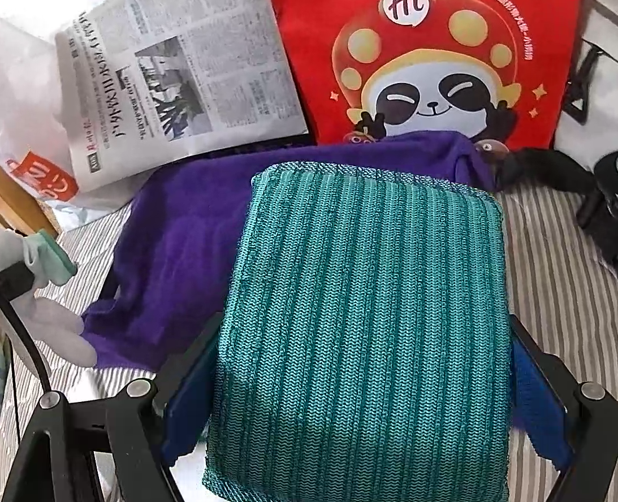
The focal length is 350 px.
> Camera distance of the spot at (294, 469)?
~8.3 centimetres.
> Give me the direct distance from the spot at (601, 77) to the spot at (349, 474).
~28.7 centimetres.
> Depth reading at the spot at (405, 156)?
~28.1 centimetres.
